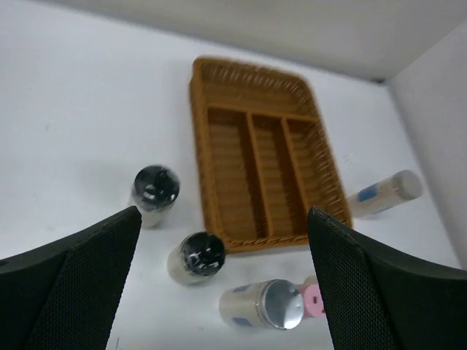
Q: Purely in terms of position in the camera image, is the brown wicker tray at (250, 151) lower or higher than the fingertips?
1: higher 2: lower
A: 1
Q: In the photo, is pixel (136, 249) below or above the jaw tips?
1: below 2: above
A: 1
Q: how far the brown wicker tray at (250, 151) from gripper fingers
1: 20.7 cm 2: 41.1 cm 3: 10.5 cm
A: 2
